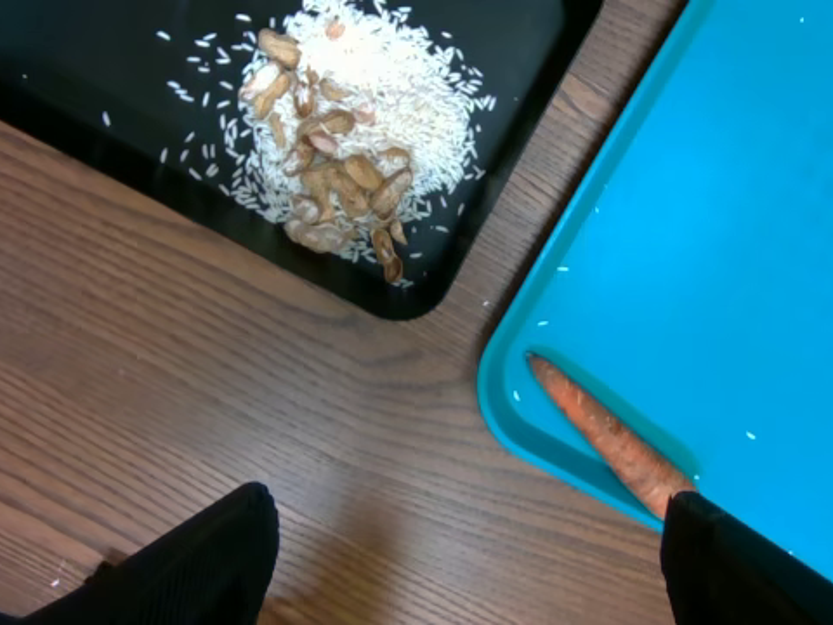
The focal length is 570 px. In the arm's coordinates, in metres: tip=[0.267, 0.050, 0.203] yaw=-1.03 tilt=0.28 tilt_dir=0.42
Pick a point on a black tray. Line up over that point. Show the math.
Black tray: pixel (51, 61)
Going straight down, the gripper lands at: (457, 308)
Gap right in the image: about -0.197 m
Gap up in the image: about 0.122 m
Image right, in the arm's axes = (cos(yaw), sin(yaw)) = (cos(-1.03), sin(-1.03)) = (0.515, -0.857)
Image up, in the arm's axes = (-sin(yaw), cos(yaw)) = (0.857, 0.515)
Move = gap right * image right + gap up * image up = -0.197 * (0.515, -0.857) + 0.122 * (0.857, 0.515) = (0.003, 0.232) m
Target = tip + move = (0.267, 0.050) + (0.003, 0.232) = (0.270, 0.282) m
Length of the move = sqrt(0.003^2 + 0.232^2) = 0.232 m
Lined up before moving (within 0.02 m)? 0.232 >= 0.02, so no
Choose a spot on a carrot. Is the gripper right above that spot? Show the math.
Carrot: pixel (653, 480)
Going straight down, the gripper lands at: (457, 308)
Gap right in the image: about 0.102 m
Gap up in the image: about -0.086 m
Image right, in the arm's axes = (cos(yaw), sin(yaw)) = (cos(-1.03), sin(-1.03)) = (0.515, -0.857)
Image up, in the arm's axes = (-sin(yaw), cos(yaw)) = (0.857, 0.515)
Move = gap right * image right + gap up * image up = 0.102 * (0.515, -0.857) + (-0.086) * (0.857, 0.515) = (-0.021, -0.132) m
Target = tip + move = (0.267, 0.050) + (-0.021, -0.132) = (0.246, -0.082) m
Length of the move = sqrt((-0.021)^2 + (-0.132)^2) = 0.134 m
Lined up (within 0.02 m)? 0.134 >= 0.02, so no
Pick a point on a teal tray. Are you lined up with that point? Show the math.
Teal tray: pixel (773, 294)
Going straight down, the gripper lands at: (457, 308)
Gap right in the image: about 0.169 m
Gap up in the image: about 0.009 m
Image right, in the arm's axes = (cos(yaw), sin(yaw)) = (cos(-1.03), sin(-1.03)) = (0.515, -0.857)
Image up, in the arm's axes = (-sin(yaw), cos(yaw)) = (0.857, 0.515)
Move = gap right * image right + gap up * image up = 0.169 * (0.515, -0.857) + 0.009 * (0.857, 0.515) = (0.095, -0.140) m
Target = tip + move = (0.267, 0.050) + (0.095, -0.140) = (0.362, -0.090) m
Length of the move = sqrt(0.095^2 + (-0.140)^2) = 0.169 m
Lined up (within 0.02 m)? 0.169 >= 0.02, so no
